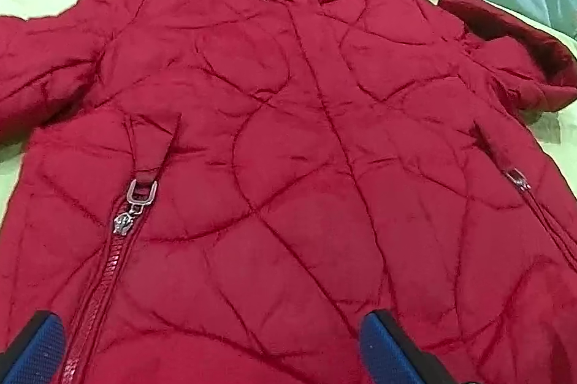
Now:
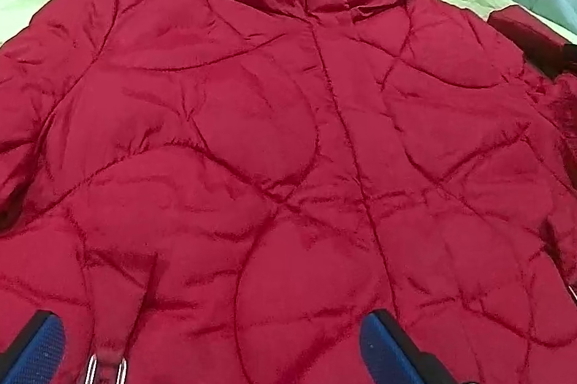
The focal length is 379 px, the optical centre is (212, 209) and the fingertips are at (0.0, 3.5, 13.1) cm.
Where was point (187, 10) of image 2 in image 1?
out of view
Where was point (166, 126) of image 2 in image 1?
[184, 57]
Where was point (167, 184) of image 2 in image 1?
[185, 85]
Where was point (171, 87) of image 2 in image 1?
[187, 37]
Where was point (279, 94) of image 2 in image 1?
[263, 45]
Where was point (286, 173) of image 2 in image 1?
[267, 86]
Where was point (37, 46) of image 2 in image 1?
[89, 12]
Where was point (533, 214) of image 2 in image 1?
[463, 120]
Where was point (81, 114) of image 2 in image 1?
[125, 49]
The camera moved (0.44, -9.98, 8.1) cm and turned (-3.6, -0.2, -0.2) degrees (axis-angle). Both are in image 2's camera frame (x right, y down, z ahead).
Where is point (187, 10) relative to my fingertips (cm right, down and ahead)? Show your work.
Same point in image 1: out of view, so can't triangulate
Depth: about 26.5 cm
Right of the camera: about -1.9 cm
Down from the camera: about -15.5 cm
Offset = (right, down, depth) - fingertips = (-1.9, -15.5, 26.5) - (0.0, 3.5, 13.1) = (-1.9, -19.0, 13.4) cm
If I closed now, would that point be between the fingertips? no
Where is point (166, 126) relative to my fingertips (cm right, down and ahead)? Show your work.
Same point in image 1: (184, 57)
Lens distortion: too large to triangulate
Depth: about 21.3 cm
Right of the camera = (x - centre x) * depth / focal length = (166 - 212) * 21.3 / 379 = -2.6 cm
Down from the camera = (y - centre y) * depth / focal length = (126 - 209) * 21.3 / 379 = -4.7 cm
Offset = (right, down, depth) - fingertips = (-2.6, -4.7, 21.3) - (0.0, 3.5, 13.1) = (-2.6, -8.2, 8.2) cm
If I closed now, would that point be between the fingertips? no
